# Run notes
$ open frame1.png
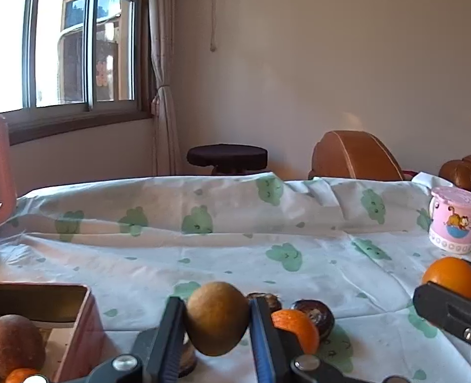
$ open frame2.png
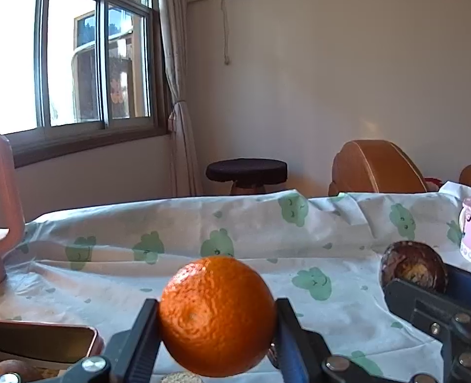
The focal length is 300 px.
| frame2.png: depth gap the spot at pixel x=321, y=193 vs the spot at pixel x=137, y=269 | 85.0 inches |
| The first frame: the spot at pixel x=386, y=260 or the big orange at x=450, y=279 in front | the big orange at x=450, y=279 |
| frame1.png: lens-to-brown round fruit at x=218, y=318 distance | 3.9 inches |
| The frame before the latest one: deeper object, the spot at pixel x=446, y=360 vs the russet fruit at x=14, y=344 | the spot at pixel x=446, y=360 |
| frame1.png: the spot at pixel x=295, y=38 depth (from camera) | 89.8 inches |
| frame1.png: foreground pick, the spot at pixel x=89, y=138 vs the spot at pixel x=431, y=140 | the spot at pixel x=89, y=138 |
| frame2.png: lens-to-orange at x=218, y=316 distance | 3.6 inches |
